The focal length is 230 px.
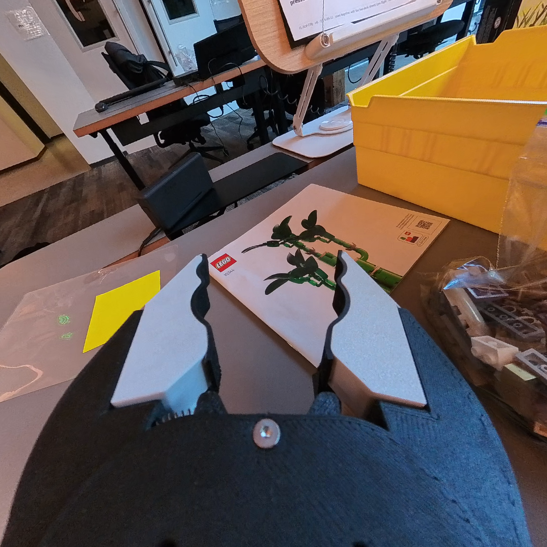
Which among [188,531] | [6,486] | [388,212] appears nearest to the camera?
[188,531]

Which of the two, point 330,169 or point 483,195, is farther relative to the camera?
point 330,169

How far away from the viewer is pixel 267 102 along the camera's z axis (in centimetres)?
167.0

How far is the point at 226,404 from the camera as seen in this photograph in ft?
0.53

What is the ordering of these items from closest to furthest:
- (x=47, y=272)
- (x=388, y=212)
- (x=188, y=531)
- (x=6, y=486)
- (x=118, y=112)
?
1. (x=188, y=531)
2. (x=6, y=486)
3. (x=388, y=212)
4. (x=47, y=272)
5. (x=118, y=112)

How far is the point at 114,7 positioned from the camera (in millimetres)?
2679

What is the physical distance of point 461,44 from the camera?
28.1 cm

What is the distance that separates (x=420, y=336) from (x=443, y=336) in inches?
3.51

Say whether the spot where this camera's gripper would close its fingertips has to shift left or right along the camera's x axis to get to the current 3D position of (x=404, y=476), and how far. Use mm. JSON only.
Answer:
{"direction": "right", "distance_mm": 26}

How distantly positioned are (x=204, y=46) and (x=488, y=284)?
154.5cm

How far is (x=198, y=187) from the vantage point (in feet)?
1.22

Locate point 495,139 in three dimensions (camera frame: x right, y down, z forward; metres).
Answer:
(0.157, -0.095, 0.163)

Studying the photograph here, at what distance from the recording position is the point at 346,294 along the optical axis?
3.80 inches

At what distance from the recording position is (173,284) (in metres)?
0.10

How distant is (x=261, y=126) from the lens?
1.81 meters

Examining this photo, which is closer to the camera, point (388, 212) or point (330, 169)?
point (388, 212)

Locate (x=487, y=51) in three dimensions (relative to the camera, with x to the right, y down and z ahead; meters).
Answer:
(0.260, -0.270, 0.279)

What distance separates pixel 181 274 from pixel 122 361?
0.05 metres

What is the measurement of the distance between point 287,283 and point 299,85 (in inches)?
72.64

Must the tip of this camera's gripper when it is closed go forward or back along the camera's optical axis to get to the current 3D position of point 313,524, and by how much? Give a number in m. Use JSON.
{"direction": "back", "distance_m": 0.114}

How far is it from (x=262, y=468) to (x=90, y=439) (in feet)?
0.14

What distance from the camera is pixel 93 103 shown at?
10.107 feet

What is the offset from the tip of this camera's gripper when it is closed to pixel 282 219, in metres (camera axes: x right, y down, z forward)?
(0.012, -0.054, 0.139)

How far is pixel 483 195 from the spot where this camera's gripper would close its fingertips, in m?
0.19

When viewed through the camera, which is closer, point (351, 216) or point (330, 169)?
point (351, 216)

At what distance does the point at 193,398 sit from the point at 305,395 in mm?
104

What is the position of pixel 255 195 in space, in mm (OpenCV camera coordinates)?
(-28, -124, 363)
